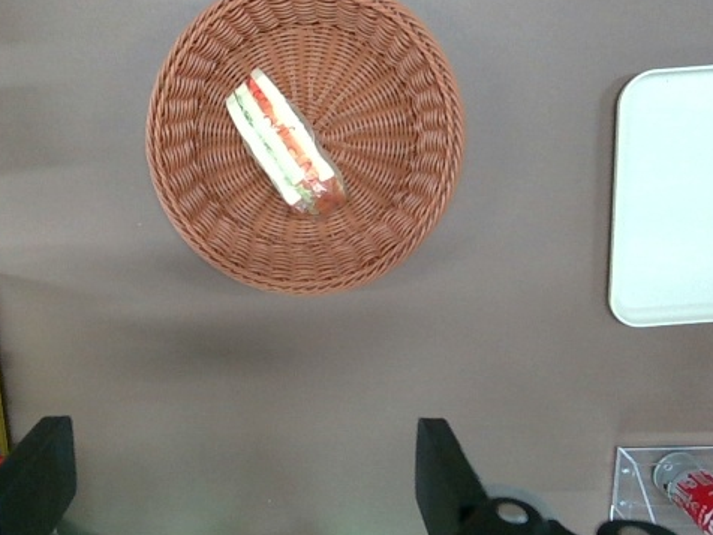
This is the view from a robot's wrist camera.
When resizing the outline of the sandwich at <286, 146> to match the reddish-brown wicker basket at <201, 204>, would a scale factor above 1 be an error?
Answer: no
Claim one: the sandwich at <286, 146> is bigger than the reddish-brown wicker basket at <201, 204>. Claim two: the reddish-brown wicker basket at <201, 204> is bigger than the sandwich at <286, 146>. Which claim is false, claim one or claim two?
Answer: claim one
